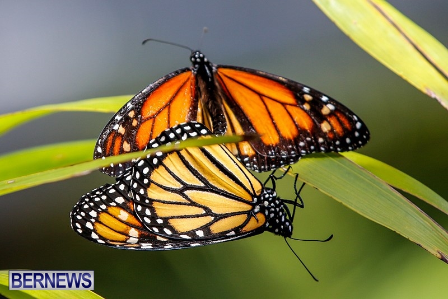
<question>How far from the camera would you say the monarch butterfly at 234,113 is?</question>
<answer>16.3 centimeters</answer>
